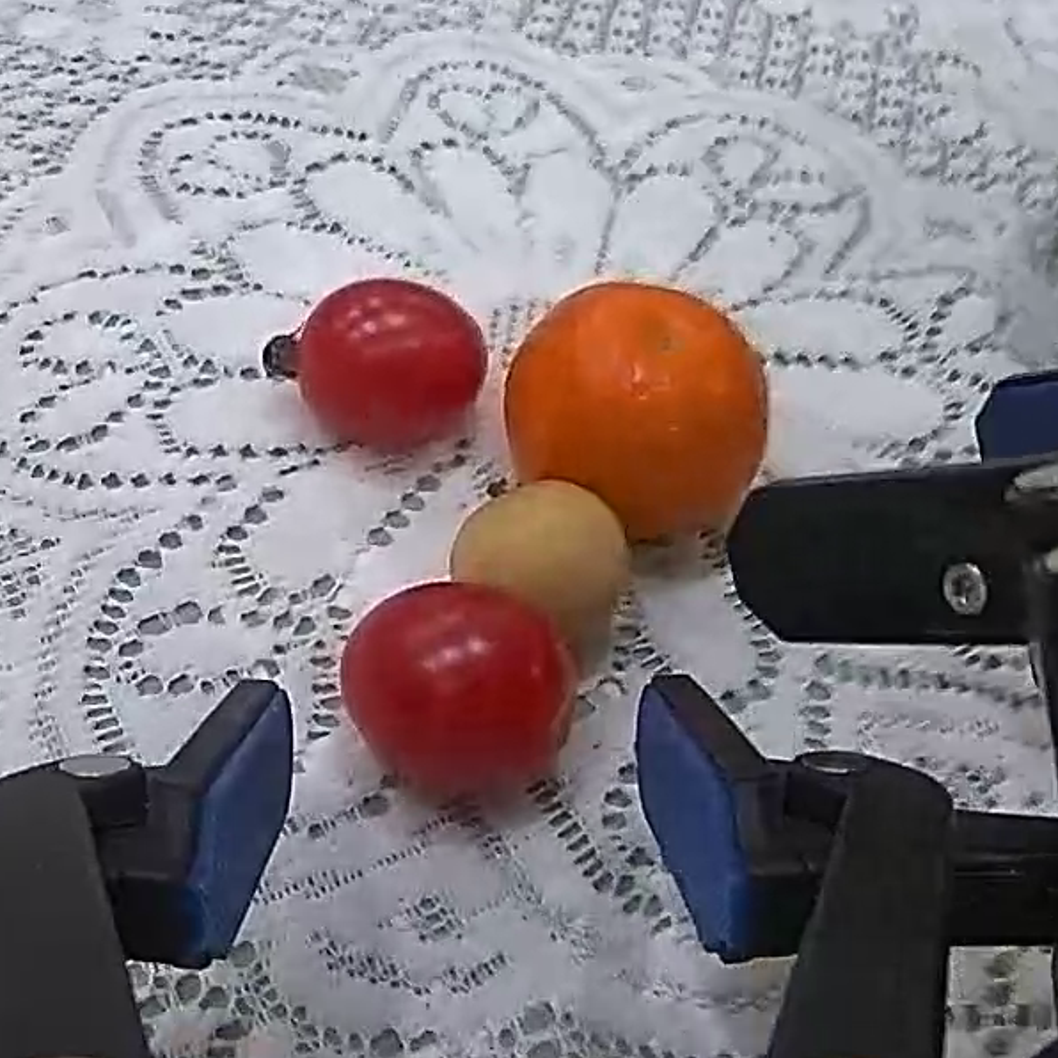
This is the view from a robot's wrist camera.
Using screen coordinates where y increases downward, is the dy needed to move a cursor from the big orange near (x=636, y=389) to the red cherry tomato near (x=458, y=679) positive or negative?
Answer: positive
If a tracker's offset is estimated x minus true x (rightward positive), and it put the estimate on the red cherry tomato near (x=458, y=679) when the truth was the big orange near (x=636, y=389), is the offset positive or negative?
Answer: negative
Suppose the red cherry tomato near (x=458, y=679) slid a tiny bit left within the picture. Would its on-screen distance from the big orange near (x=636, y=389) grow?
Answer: yes
